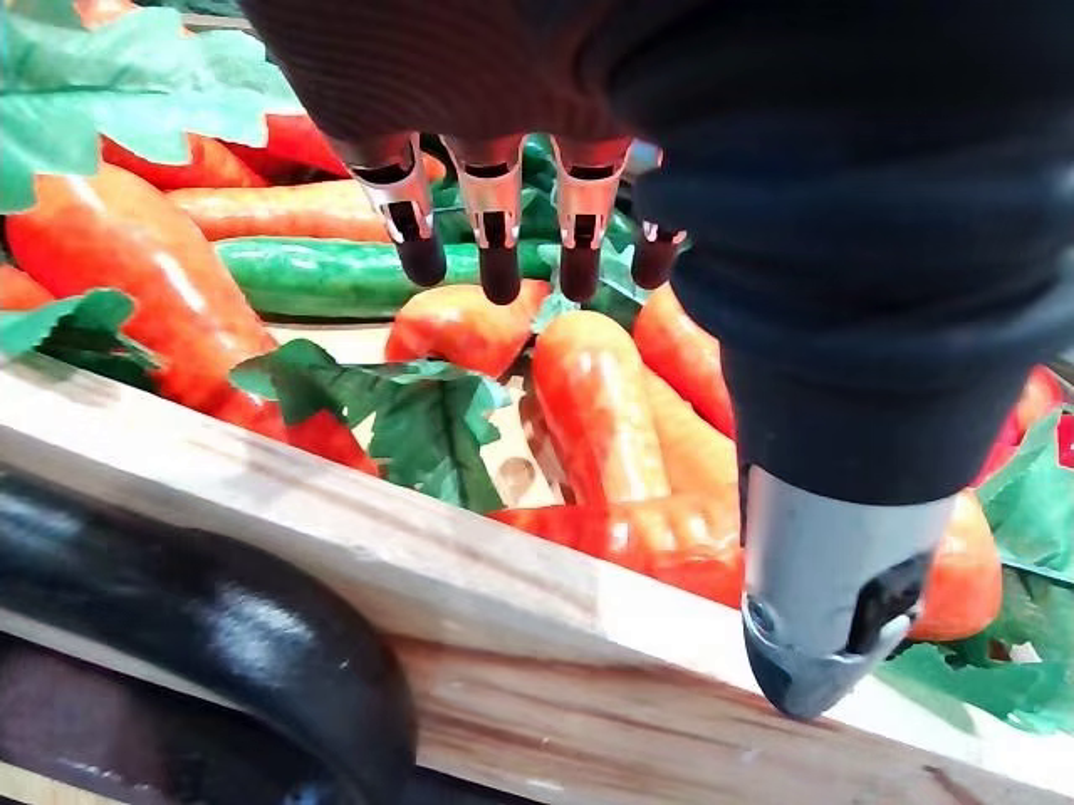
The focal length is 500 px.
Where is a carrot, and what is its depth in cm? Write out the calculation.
Position in the image: (588, 364)
Edges: (546, 420), (644, 397)
Apparent size = sqrt((644 - 546)**2 + (420 - 397)**2) = 101 px
Physical size ~ 3.9 cm
Depth = focal length * physical size / apparent size = 500 * 3.9 / 101 = 19.3 cm
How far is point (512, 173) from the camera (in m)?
0.133
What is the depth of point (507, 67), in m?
0.066
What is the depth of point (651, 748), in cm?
10.3
